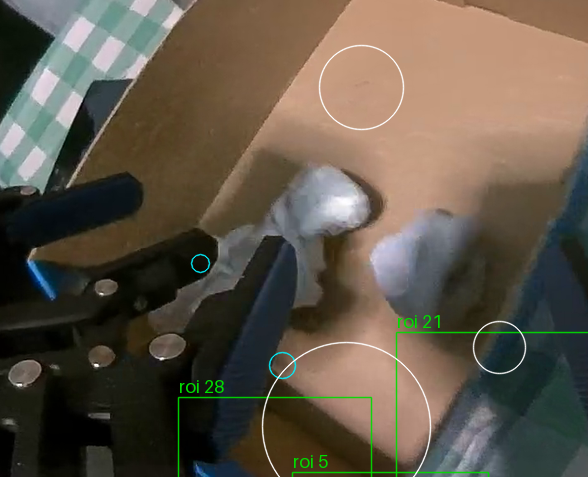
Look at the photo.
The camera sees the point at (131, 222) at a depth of 32 cm.
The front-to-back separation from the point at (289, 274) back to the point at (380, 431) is 15 cm.
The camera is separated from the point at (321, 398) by 29 cm.
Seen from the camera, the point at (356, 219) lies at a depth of 29 cm.
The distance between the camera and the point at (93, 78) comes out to 48 cm.
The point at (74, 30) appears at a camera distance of 50 cm.
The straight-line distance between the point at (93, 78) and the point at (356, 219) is 34 cm.
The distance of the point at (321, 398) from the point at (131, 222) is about 16 cm.
